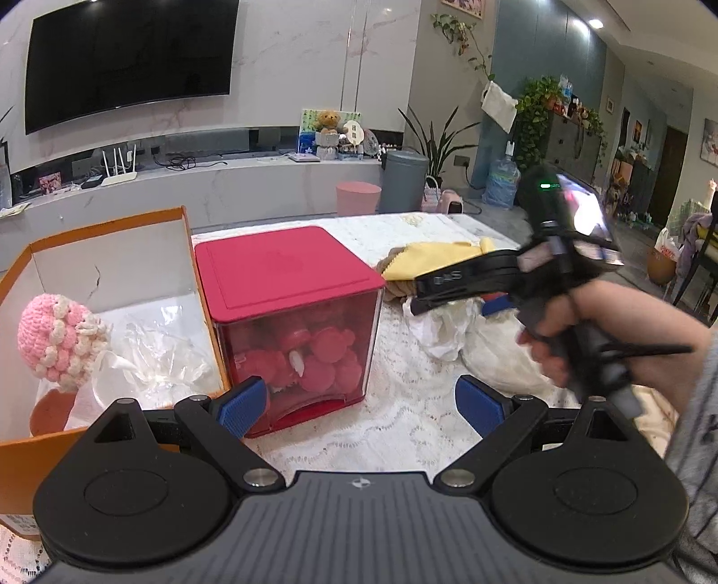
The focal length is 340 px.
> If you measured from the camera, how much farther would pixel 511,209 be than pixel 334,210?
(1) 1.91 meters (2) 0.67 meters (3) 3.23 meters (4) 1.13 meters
2
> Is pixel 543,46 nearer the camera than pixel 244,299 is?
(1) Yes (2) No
2
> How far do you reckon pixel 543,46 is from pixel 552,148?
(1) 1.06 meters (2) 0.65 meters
1
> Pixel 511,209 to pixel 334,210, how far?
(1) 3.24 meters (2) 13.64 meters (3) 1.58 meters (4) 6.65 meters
3
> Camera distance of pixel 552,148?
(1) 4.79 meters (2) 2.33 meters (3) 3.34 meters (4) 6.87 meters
2
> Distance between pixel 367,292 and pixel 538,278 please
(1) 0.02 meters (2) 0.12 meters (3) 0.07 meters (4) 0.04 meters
2
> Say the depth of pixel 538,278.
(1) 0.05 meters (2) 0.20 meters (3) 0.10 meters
2
